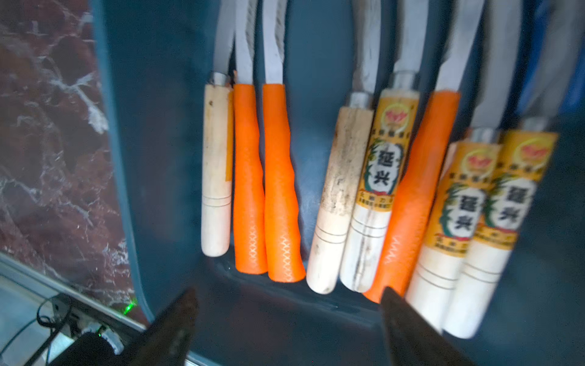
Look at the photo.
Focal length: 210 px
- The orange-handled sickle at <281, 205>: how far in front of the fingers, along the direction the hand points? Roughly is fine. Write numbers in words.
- Seven centimetres
